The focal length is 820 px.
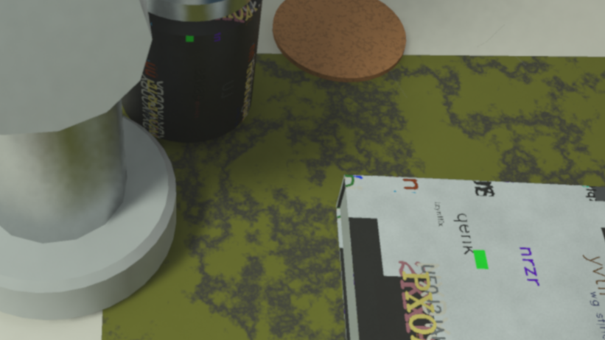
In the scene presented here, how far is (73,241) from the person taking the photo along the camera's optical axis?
405 mm

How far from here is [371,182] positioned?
456 mm

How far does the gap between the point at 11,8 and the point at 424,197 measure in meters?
0.255

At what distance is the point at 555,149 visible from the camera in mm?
532

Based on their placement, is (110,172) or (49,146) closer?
(49,146)

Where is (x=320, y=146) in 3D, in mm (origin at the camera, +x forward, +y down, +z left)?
(509, -14, -11)

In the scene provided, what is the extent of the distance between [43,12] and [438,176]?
11.55 inches

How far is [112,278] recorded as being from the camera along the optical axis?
401 millimetres

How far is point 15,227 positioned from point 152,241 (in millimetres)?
65

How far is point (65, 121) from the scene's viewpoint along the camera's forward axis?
1.037 ft

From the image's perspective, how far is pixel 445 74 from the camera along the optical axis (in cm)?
56.3

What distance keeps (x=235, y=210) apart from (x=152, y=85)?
0.279 ft

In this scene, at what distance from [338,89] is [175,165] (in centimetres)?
12.4

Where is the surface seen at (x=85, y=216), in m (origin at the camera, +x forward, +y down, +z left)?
(0.397, 0.023, 0.105)

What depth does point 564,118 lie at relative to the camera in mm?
550

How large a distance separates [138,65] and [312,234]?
194mm

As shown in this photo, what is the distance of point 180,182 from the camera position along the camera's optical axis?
0.478 meters

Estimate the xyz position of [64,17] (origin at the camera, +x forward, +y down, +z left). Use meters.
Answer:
(0.277, -0.052, 0.080)

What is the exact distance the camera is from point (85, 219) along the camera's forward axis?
1.308ft
